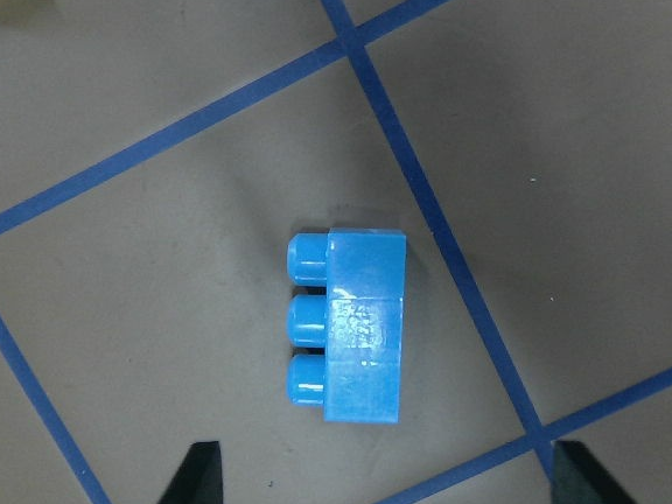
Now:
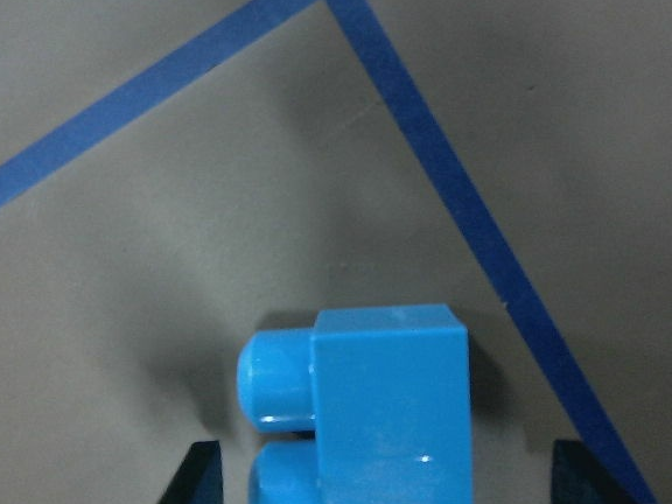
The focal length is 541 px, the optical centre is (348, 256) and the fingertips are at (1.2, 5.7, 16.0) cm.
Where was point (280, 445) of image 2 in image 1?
[306, 295]
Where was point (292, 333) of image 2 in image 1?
[318, 235]
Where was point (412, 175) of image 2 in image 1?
[387, 157]
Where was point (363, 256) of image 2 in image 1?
[357, 199]
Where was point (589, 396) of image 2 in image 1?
[473, 286]
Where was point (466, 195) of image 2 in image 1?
[415, 171]
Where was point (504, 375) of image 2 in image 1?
[428, 271]
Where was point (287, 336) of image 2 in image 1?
[315, 236]
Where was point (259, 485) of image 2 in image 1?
[294, 312]
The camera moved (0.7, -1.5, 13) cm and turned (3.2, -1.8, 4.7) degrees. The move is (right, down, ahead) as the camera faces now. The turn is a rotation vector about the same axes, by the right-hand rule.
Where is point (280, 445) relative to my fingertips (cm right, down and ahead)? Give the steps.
In image 1: (306, 295)
Lens distortion: small
With the camera's turn undone = (306, 295) rotated by (-3.2, 1.8, -4.7) degrees = (327, 328)
Disparity in y = 328 - 445 = -117 px
Pixels from centre = 328 - 256 = 72 px
Depth = (focal length × move down - pixels from centre × move ahead) / disparity = (541 × (-1.5) - 72 × 13) / (-117) = (-811.5 - 936) / (-117) = -1747.5 / (-117) = 14.9 cm
Right of the camera = (x - centre x) × depth / focal length = (280 - 348) × 14.9 / 541 = -1.9 cm
Down from the camera = (y - centre y) × depth / focal length = (445 - 256) × 14.9 / 541 = 5.2 cm
Offset = (right, down, depth) - fingertips = (-1.9, 5.2, 14.9) - (1.2, 5.7, 16.0) = (-3.1, -0.5, -1.1) cm
Between the fingers? maybe
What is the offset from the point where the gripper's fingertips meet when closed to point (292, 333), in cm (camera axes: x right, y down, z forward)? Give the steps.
In image 1: (318, 235)
Lens distortion: small
With the camera's turn undone = (318, 235) rotated by (-3.2, 1.8, -4.7) degrees = (335, 267)
Disparity in y = 267 - 333 = -66 px
Pixels from centre = 267 - 256 = 11 px
Depth = (focal length × move down - pixels from centre × move ahead) / disparity = (541 × (-1.5) - 11 × 13) / (-66) = (-811.5 - 143) / (-66) = -954.5 / (-66) = 14.5 cm
Right of the camera = (x - centre x) × depth / focal length = (292 - 348) × 14.5 / 541 = -1.5 cm
Down from the camera = (y - centre y) × depth / focal length = (333 - 256) × 14.5 / 541 = 2.1 cm
Offset = (right, down, depth) - fingertips = (-1.5, 2.1, 14.5) - (1.2, 5.7, 16.0) = (-2.7, -3.6, -1.5) cm
Between the fingers? no
